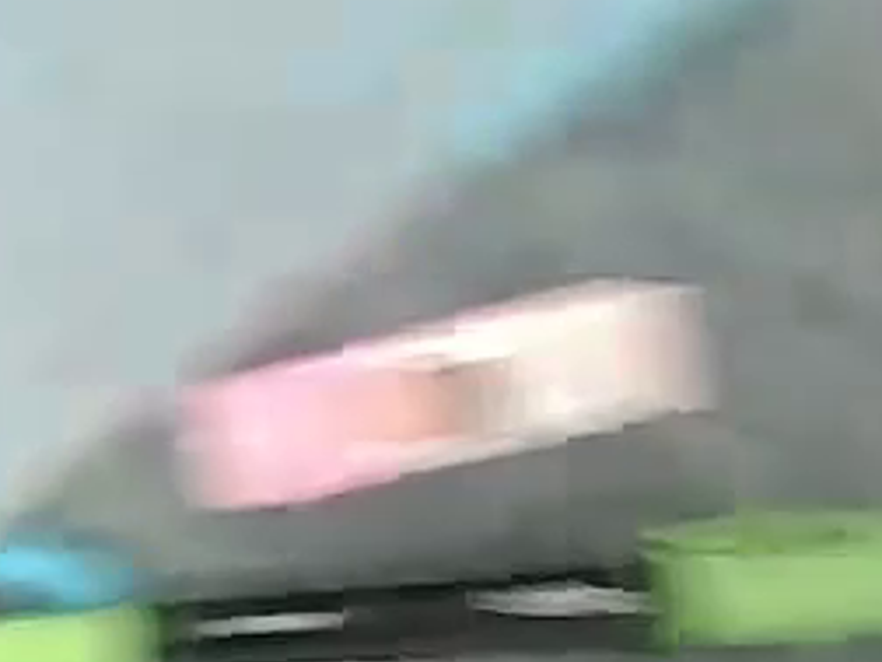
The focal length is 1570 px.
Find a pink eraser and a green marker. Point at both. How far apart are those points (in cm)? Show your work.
Pink eraser: at (593, 359), depth ~ 19.7 cm
Green marker: at (757, 579), depth ~ 20.7 cm
Gap across the image ~ 3.6 cm
Depth gap = 20.7 - 19.7 = 1.0 cm
Distance = sqrt(gap across the image**2 + depth gap**2) = sqrt(3.6**2 + 1.0**2) = 3.7 cm
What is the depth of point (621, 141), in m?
0.206
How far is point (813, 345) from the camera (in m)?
0.212
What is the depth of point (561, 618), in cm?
20.6
